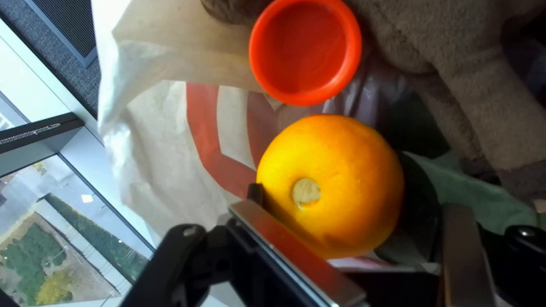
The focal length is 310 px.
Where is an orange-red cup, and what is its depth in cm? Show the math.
Location: (306, 37)
Edges: (249, 52), (361, 52)
Span in pixels = 361 - 249 = 112 px
True span ≈ 4.9 cm
Depth = focal length × true span / span in pixels = 310 × 4.9 / 112 = 13.6 cm
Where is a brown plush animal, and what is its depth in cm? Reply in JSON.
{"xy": [437, 35], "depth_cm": 12.4}
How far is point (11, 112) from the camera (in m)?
1.106
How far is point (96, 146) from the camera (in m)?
1.103
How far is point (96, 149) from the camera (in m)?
1.107
